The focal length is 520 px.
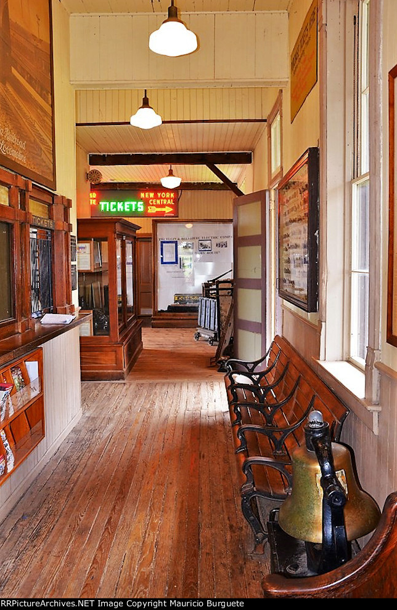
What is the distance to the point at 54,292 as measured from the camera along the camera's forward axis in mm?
4796

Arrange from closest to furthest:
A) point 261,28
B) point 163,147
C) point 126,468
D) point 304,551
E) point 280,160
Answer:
point 304,551 → point 126,468 → point 261,28 → point 280,160 → point 163,147

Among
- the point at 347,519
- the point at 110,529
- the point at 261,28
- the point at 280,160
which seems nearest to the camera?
the point at 347,519

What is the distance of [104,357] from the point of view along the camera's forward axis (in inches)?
280

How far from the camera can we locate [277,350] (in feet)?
15.8

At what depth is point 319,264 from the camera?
3383 mm

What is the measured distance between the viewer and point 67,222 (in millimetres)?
4976

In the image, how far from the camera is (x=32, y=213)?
13.5 ft

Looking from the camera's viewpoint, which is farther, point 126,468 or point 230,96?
point 230,96

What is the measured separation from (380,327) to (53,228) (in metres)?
3.23

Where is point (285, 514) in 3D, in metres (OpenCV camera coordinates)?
(0.31, 0.74, 1.86)

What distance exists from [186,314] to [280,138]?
26.0ft

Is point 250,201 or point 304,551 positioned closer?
point 304,551

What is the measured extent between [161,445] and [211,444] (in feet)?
1.42

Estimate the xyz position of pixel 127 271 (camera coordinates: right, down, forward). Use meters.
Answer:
(-1.10, -0.52, 8.16)

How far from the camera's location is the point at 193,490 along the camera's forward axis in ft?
12.0

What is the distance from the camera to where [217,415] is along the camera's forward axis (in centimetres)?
549

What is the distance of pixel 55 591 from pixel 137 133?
647 centimetres

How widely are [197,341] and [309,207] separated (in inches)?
291

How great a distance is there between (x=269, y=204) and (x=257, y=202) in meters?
0.26

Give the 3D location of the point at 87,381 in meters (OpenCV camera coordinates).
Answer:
(-1.49, 1.04, 7.05)

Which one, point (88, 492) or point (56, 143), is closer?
point (88, 492)

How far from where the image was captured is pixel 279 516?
191 centimetres
